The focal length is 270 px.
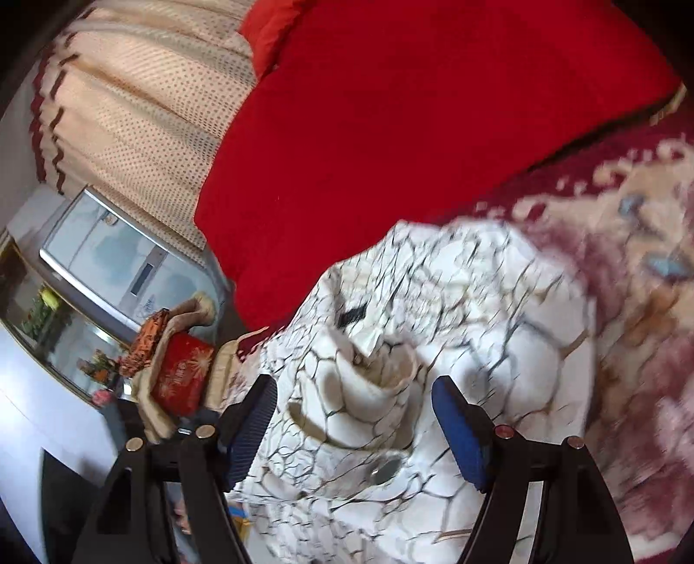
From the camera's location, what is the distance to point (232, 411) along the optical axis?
0.09m

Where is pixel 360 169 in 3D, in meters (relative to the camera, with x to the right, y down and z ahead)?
(0.015, -0.232, 0.421)

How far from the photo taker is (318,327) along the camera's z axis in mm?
355

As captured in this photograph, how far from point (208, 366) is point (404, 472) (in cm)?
91.9

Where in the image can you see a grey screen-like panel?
(109,255)

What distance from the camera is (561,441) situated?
80 millimetres

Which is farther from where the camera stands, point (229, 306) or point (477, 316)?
point (229, 306)

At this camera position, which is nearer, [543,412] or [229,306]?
[543,412]

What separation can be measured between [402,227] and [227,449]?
260mm

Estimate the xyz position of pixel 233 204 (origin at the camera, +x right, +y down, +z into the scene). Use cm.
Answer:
(-34.6, -29.0, 68.9)

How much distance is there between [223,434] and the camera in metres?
0.07

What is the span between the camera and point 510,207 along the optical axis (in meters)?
0.24

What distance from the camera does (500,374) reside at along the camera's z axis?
0.391 ft

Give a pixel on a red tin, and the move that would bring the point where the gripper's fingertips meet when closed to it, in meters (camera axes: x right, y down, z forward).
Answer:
(181, 373), offset (-0.602, 0.210, 0.657)

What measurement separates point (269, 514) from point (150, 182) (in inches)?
52.80

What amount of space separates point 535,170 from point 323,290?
34.4cm

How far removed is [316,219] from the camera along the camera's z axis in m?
0.52

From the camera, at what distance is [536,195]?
0.22m

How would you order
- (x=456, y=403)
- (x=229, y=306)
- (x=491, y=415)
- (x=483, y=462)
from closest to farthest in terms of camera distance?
(x=483, y=462) < (x=456, y=403) < (x=491, y=415) < (x=229, y=306)
